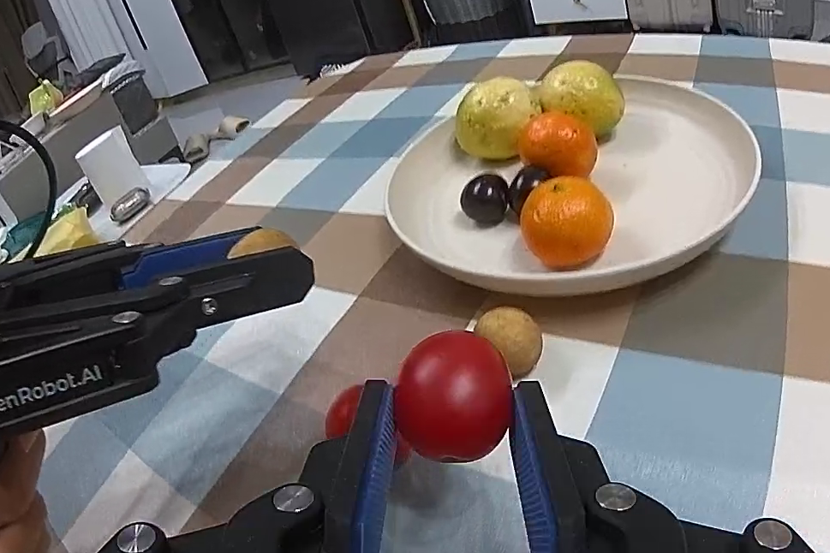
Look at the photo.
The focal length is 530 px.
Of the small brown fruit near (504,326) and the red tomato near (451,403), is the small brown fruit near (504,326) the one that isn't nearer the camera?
yes
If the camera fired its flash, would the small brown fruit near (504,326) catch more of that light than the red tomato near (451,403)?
no
